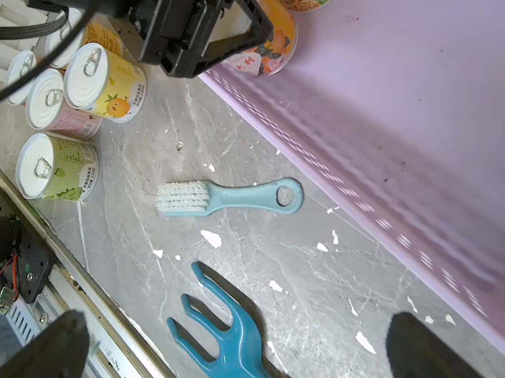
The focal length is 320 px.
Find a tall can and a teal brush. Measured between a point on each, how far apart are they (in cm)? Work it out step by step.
Tall can: pixel (57, 168), depth ≈ 37.3 cm
Teal brush: pixel (198, 198), depth ≈ 32.5 cm
Gap in the image plane ≈ 17.3 cm
Depth gap = 37.3 − 32.5 = 4.8 cm
Distance = √(gap in the image plane² + depth gap²) = √(17.3² + 4.8²) = 18.0 cm
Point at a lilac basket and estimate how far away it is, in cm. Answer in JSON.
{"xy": [467, 102], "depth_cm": 23.8}
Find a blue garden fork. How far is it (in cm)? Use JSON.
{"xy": [235, 367], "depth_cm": 27.5}
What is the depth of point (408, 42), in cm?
26.6
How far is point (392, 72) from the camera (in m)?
0.268
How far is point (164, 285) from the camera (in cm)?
34.1
